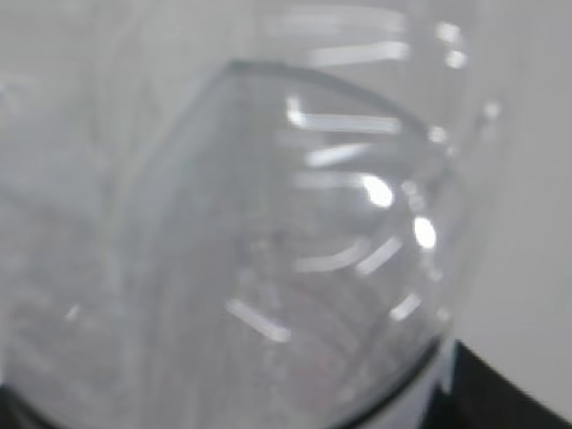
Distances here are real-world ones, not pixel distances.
how far between the spot at pixel x=561, y=268 and the spot at pixel x=563, y=202 ~3.7cm.
What is the range offset of the spot at pixel x=543, y=21 behind the spot at pixel x=526, y=307? ~5.2cm.
How far is the spot at pixel x=561, y=268 from where the picture was taken? ~33.7cm.
If I'm looking through this camera, how far away is the spot at pixel x=563, y=202? ~34.8cm.
How far from the camera would you say the spot at pixel x=549, y=38 is? ~38.1cm.
What's the distance to the spot at pixel x=535, y=61 from the camera position? ~37.7cm.
What depth would a depth sensor at the camera report for the spot at pixel x=513, y=267? ~33.9cm.
